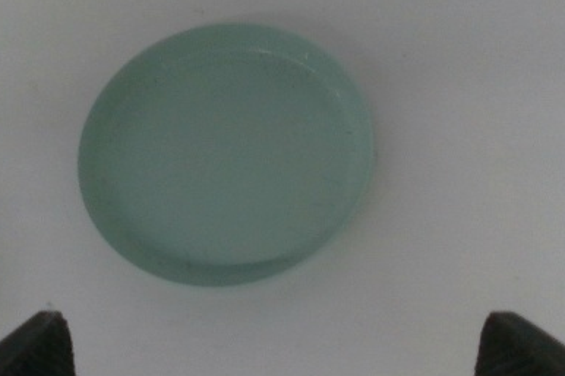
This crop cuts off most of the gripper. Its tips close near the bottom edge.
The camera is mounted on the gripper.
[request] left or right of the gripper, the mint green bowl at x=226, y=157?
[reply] left
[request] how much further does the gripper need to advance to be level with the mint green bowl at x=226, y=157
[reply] about 31 centimeters
